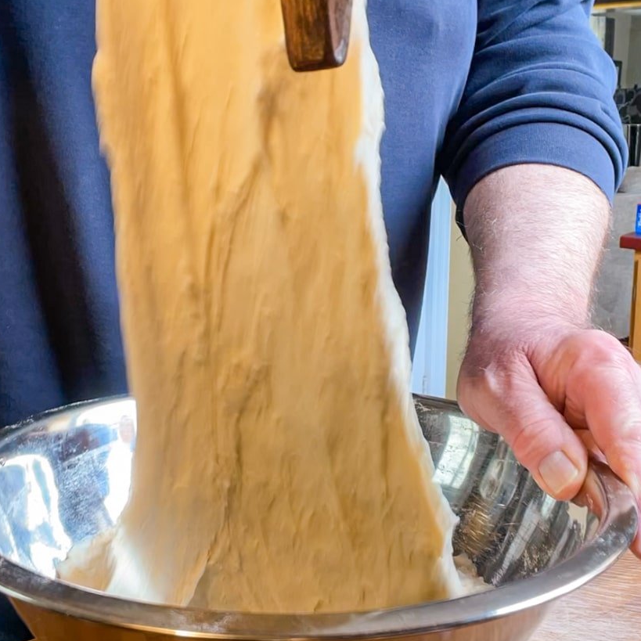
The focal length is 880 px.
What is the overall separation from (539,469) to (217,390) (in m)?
0.17

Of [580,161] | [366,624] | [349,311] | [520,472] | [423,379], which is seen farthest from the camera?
[423,379]

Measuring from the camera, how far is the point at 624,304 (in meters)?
3.44

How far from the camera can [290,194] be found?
43cm

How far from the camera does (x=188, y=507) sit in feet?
1.60

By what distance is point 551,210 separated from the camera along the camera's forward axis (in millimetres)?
687

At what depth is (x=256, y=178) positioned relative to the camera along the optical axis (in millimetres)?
429

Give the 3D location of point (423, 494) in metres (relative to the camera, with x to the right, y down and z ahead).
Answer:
(0.05, 0.09, 0.44)

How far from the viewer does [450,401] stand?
1.97 feet

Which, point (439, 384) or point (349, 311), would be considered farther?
point (439, 384)

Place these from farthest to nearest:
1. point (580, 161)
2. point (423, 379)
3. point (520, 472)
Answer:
point (423, 379) → point (580, 161) → point (520, 472)

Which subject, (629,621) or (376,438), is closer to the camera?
(376,438)

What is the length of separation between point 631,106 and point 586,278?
4.33 m

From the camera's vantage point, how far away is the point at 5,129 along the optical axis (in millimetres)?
608

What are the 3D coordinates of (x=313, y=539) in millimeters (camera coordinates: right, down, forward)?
(-4, 117, 470)

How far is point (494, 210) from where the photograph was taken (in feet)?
2.32

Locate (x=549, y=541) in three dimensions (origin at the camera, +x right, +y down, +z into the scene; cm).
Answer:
(13, 12, 49)

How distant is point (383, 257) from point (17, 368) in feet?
1.09

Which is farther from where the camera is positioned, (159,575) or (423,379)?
(423,379)

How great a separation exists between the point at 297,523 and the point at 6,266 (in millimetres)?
297

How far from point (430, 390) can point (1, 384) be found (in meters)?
1.58

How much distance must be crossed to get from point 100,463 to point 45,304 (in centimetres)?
14

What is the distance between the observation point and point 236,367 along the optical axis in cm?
46
